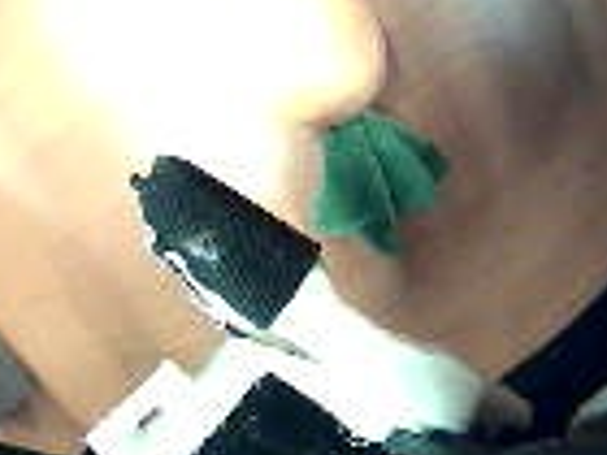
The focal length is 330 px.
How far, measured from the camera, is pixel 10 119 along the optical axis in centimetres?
15.8

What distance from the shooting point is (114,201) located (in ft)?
0.62

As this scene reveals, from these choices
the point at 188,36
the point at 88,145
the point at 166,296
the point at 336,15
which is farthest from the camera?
the point at 166,296

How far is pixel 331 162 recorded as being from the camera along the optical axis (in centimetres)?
15.8

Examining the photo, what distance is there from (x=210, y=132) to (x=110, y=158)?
0.223ft

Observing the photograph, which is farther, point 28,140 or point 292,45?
point 28,140

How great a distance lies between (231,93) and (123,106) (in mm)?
67

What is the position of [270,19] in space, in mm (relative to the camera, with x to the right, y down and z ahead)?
(-7, -77, 109)

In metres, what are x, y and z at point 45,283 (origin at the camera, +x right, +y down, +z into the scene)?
(-0.196, 0.062, 0.216)

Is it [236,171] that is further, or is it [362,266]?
[362,266]

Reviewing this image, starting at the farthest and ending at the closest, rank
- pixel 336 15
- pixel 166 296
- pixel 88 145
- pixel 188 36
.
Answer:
pixel 166 296, pixel 88 145, pixel 188 36, pixel 336 15

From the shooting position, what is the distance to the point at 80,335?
0.779 ft

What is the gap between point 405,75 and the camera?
17.0 cm

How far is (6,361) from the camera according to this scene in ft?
0.82

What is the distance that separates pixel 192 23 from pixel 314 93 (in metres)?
0.09

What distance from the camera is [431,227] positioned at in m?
0.21

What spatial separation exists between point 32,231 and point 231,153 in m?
0.17

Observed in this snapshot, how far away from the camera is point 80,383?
10.44 inches

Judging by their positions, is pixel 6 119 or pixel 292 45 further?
pixel 6 119

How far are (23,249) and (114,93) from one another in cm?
15.9

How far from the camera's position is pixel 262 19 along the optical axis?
11.0 centimetres

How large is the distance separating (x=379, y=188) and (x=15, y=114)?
237 mm

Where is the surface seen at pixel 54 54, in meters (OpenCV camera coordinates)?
(-0.152, -0.105, 0.143)
